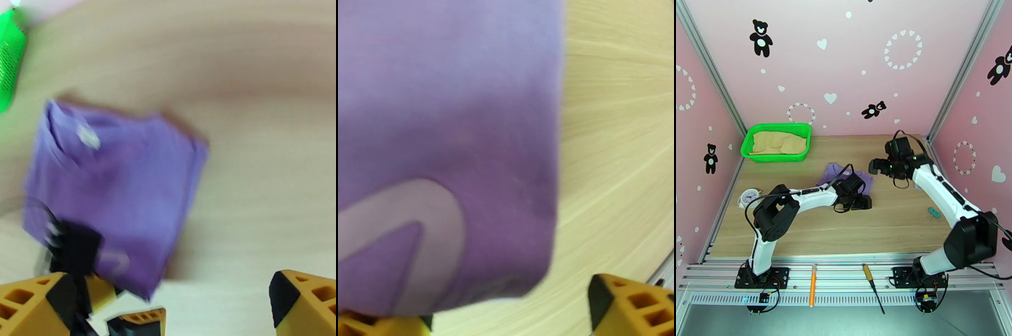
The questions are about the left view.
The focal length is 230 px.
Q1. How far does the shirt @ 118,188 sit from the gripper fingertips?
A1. 21.0 cm.

